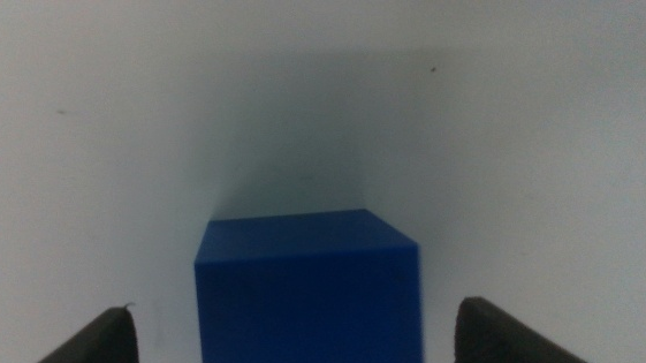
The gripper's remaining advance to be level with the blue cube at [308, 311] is 7 mm.
